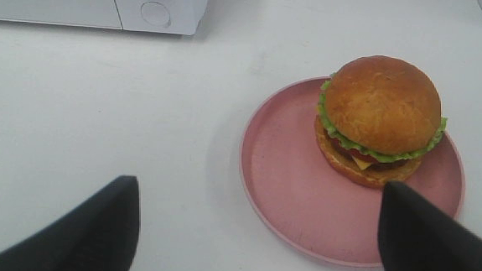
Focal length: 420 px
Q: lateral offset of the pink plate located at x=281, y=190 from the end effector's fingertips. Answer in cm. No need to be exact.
right 2 cm

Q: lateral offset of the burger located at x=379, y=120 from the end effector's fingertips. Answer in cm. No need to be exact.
right 9 cm

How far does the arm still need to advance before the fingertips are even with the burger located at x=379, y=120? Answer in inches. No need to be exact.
8 in

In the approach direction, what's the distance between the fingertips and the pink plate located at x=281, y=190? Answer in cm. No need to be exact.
23 cm

